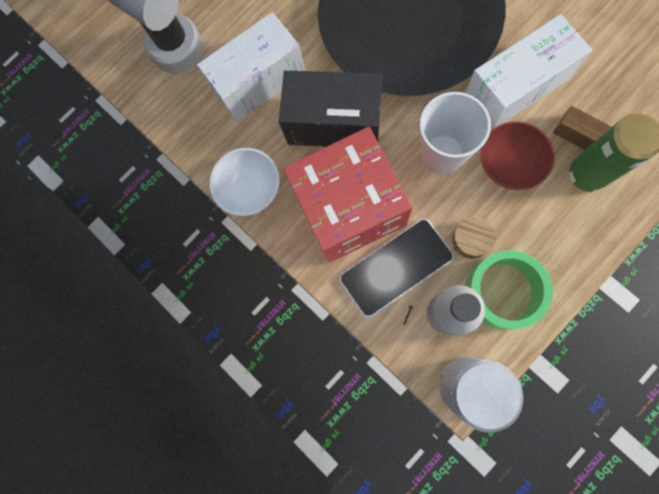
* **the can at (616, 152) distance from lens:** 553 millimetres.
* **straight-line distance the spot at (441, 487) to the spot at (343, 244):** 928 millimetres.
* **the bowl at (517, 156) camera depth:** 682 millimetres.
* **deeper of the box at (349, 194) and the spot at (406, 476):** The spot at (406, 476).
